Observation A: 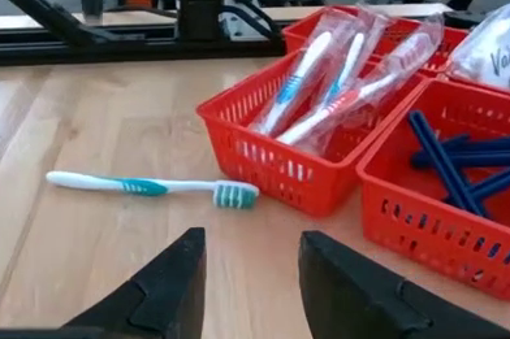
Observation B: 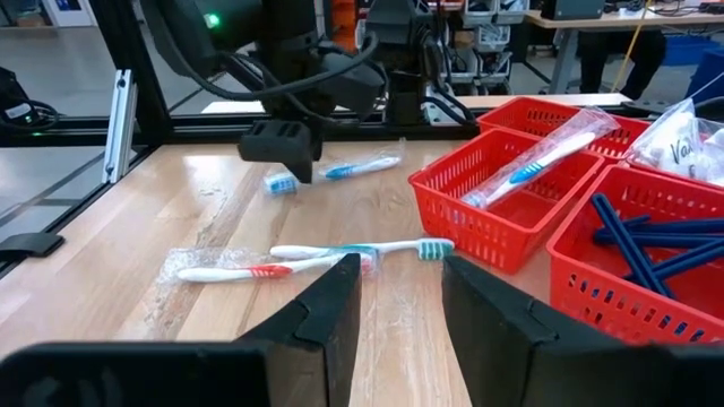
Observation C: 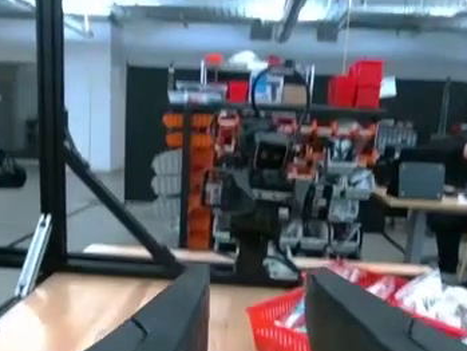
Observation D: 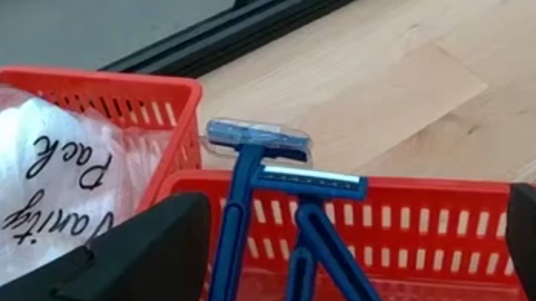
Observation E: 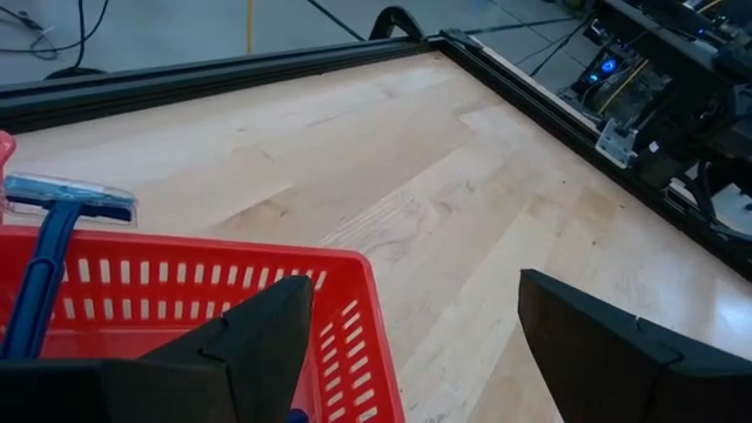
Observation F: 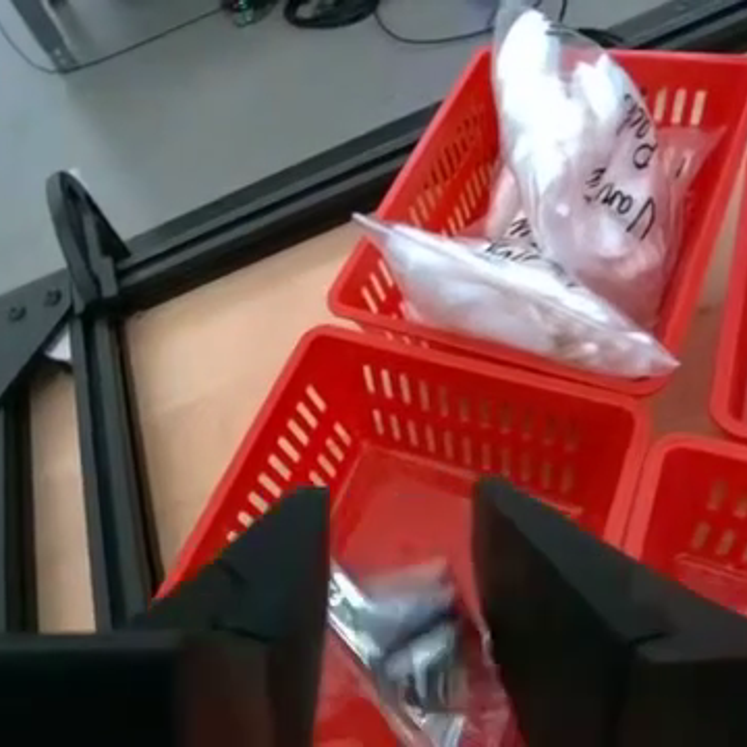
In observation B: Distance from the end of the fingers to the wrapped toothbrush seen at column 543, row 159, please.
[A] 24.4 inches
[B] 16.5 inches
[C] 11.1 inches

[C]

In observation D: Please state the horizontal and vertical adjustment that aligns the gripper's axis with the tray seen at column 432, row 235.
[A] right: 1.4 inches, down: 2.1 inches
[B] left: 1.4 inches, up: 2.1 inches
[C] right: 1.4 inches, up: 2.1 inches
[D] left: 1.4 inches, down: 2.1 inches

[A]

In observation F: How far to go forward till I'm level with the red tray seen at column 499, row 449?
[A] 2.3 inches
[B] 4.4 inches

[B]

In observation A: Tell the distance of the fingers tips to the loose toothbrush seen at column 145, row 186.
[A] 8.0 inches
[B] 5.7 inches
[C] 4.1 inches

[A]

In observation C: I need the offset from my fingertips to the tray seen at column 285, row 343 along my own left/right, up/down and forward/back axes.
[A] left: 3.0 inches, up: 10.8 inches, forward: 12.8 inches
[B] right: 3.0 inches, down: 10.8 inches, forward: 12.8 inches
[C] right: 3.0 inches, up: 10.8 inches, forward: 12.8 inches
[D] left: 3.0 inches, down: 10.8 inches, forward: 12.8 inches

[B]

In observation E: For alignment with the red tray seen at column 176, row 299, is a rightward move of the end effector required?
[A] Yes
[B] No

[B]

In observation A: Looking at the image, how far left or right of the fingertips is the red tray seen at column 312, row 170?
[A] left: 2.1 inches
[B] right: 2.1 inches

[B]

